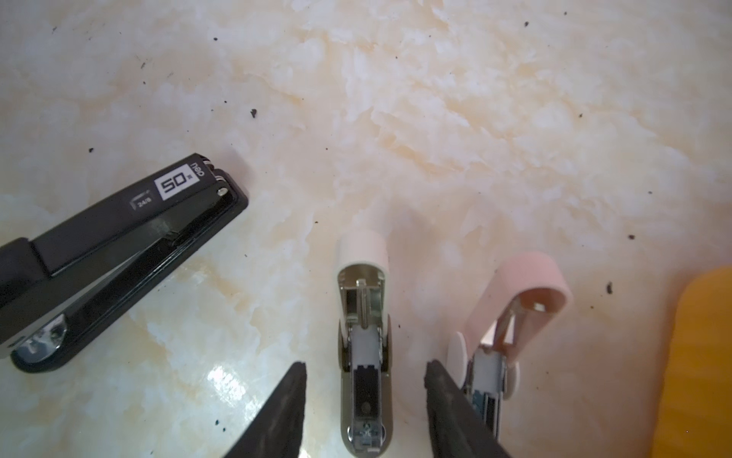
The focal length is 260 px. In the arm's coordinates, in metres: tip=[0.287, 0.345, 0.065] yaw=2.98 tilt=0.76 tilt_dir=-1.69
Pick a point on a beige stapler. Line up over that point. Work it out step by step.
Beige stapler: pixel (364, 317)
Going straight down, the gripper lands at: (364, 359)
Offset right in the image ~ 0.000 m
Offset up in the image ~ 0.019 m
Image right, in the arm's axes = (cos(yaw), sin(yaw)) = (cos(2.98), sin(2.98)) = (-0.987, 0.161)
Image up, in the arm's axes = (-sin(yaw), cos(yaw)) = (-0.161, -0.987)
Move = offset right * image right + offset up * image up = 0.000 * (-0.987, 0.161) + 0.019 * (-0.161, -0.987) = (-0.003, -0.019) m
Goal = tip + move = (0.287, 0.345) + (-0.003, -0.019) = (0.284, 0.326) m
Length of the move = sqrt((-0.003)**2 + (-0.019)**2) = 0.019 m
Lined up to begin with (within 0.02 m)? 0.019 < 0.02, so yes
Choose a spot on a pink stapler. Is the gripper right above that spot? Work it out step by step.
Pink stapler: pixel (515, 309)
Going straight down, the gripper lands at: (364, 359)
Offset right in the image ~ 0.058 m
Offset up in the image ~ 0.022 m
Image right, in the arm's axes = (cos(yaw), sin(yaw)) = (cos(2.98), sin(2.98)) = (-0.987, 0.161)
Image up, in the arm's axes = (-sin(yaw), cos(yaw)) = (-0.161, -0.987)
Move = offset right * image right + offset up * image up = 0.058 * (-0.987, 0.161) + 0.022 * (-0.161, -0.987) = (-0.061, -0.012) m
Goal = tip + move = (0.287, 0.345) + (-0.061, -0.012) = (0.226, 0.333) m
Length of the move = sqrt((-0.061)**2 + (-0.012)**2) = 0.062 m
Lined up (within 0.02 m)? 0.062 >= 0.02, so no
